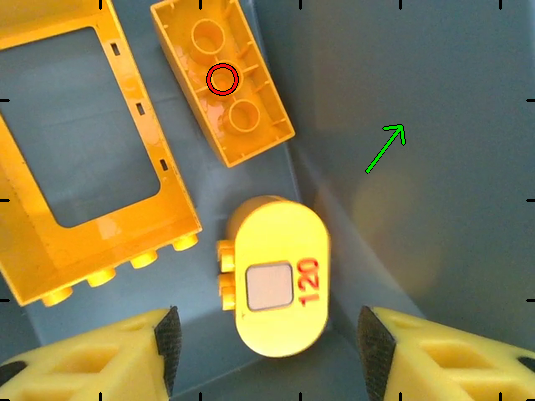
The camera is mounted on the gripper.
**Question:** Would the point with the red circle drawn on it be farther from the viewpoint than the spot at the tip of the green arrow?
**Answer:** yes

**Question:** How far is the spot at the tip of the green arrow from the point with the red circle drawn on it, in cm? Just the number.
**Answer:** 8.0

